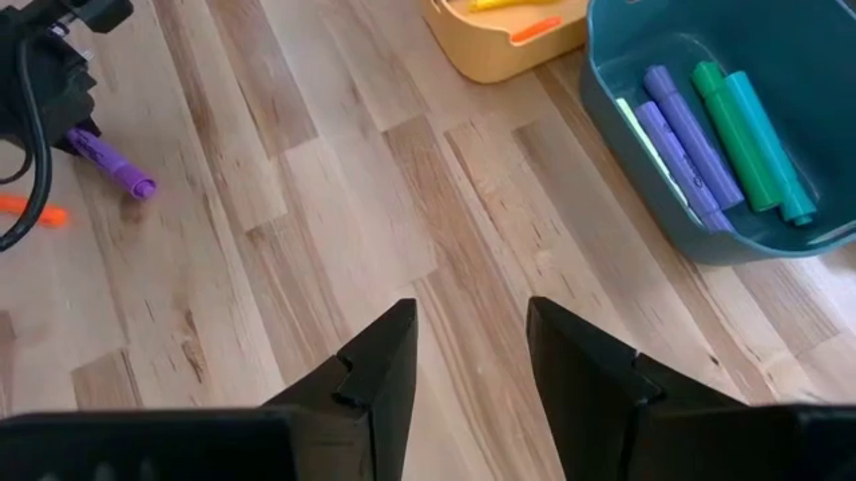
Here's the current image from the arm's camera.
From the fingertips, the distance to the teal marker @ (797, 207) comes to 30.1 cm.
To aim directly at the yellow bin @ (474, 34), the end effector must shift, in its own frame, up.
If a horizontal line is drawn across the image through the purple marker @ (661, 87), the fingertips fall below it.
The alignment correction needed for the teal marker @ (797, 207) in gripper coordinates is 23.6 cm right and 2.6 cm down.
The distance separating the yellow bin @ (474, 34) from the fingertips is 23.2 cm.
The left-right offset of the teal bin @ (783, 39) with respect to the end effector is 23.2 cm right.
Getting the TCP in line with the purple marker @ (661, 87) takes 15.9 cm right and 5.0 cm up.
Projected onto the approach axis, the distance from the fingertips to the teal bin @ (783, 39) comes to 23.5 cm.
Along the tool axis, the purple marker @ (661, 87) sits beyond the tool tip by 24.8 cm.
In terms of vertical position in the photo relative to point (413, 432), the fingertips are further up.
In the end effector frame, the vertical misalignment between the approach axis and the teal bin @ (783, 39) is 8.2 cm up.
